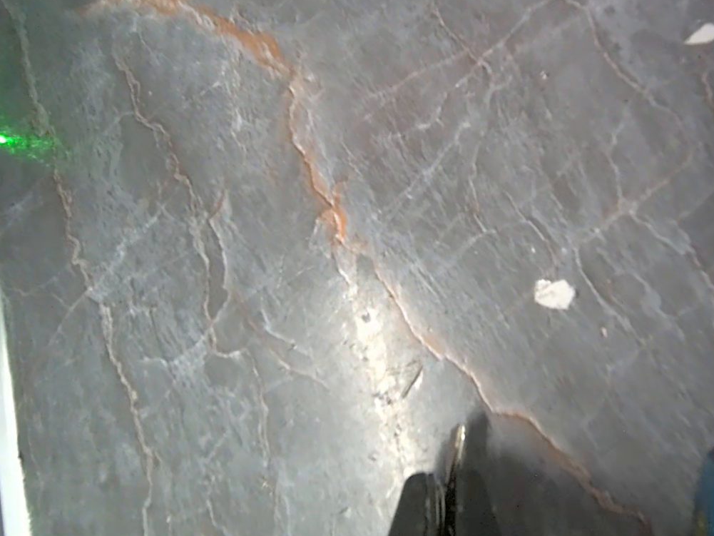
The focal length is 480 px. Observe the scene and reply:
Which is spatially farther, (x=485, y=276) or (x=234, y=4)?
(x=234, y=4)

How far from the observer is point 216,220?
13.5cm

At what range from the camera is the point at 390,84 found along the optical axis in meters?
0.116

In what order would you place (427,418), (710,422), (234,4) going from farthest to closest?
(234,4)
(427,418)
(710,422)

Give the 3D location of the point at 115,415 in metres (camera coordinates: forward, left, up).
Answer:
(0.144, 0.062, -0.036)

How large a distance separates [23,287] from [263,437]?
0.294 feet

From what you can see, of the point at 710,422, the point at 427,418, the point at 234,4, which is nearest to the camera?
the point at 710,422

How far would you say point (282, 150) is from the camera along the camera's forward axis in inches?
5.04

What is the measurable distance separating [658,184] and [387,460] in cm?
8.1

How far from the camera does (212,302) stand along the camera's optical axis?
0.134 metres

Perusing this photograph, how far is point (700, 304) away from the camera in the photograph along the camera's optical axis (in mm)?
84

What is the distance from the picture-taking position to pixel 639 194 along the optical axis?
9.0cm

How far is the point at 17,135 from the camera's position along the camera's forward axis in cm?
16.9

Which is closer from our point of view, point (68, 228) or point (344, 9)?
point (344, 9)

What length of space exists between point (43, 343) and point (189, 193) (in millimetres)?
60

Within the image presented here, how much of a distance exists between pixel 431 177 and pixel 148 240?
3.22 inches

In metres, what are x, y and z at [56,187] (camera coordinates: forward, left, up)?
(0.161, 0.086, 0.023)

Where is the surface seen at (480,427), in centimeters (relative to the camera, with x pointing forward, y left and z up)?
(10.2, -2.7, -3.2)

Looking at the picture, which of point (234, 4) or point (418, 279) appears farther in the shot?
point (234, 4)

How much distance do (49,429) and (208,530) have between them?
0.057 m

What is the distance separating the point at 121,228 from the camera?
0.488ft

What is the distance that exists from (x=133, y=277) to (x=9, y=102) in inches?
2.98

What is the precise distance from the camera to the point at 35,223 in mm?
163
